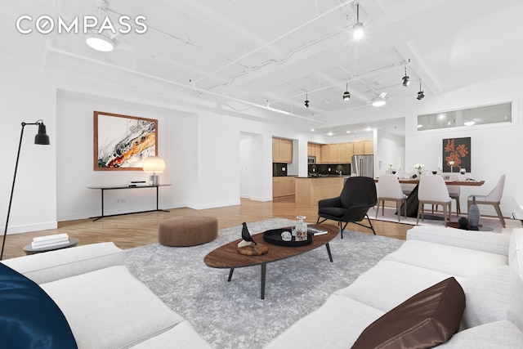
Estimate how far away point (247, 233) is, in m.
2.266
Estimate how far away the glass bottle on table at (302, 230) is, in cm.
261.9
